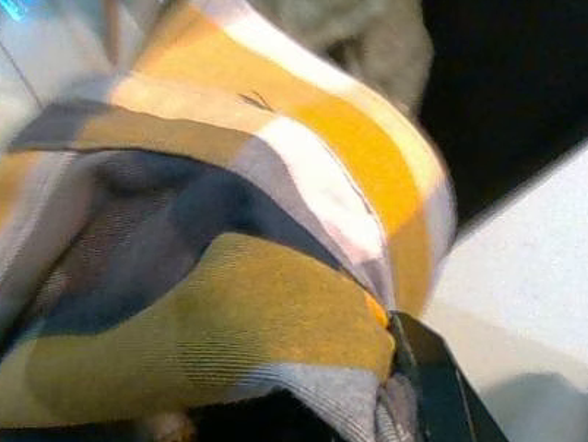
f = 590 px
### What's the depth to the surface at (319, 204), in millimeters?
Depth: 115 millimeters.

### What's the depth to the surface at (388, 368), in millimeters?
Depth: 77 millimeters.

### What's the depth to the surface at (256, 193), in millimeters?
Depth: 106 millimeters.

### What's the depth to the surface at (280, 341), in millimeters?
Depth: 71 millimeters.

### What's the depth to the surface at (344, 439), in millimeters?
Depth: 69 millimeters.

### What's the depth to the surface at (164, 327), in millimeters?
Depth: 81 millimeters.

